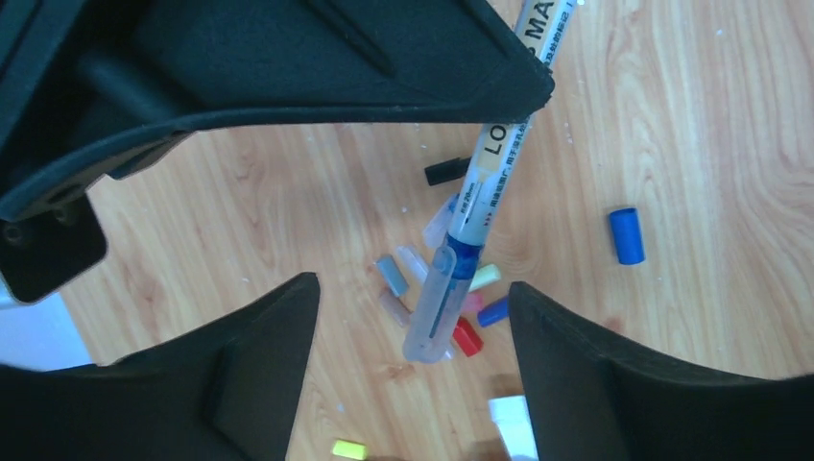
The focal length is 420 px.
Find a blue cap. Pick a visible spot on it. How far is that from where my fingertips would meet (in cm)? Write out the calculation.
Where the fingertips would meet: at (412, 286), depth ≈ 14.9 cm
Blue cap: at (626, 230), depth ≈ 23.9 cm
Ahead = object depth - fingertip depth = 23.9 - 14.9 = 9.0 cm
Right of the fingertips ≈ 12.4 cm
Down from the fingertips ≈ -2.1 cm
Total distance = √(ahead² + right² + down²) = √(9.0² + 12.4² + (-2.1)²) = 15.5 cm
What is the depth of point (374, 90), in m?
0.091
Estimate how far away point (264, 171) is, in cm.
33.3
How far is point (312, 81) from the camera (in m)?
0.090
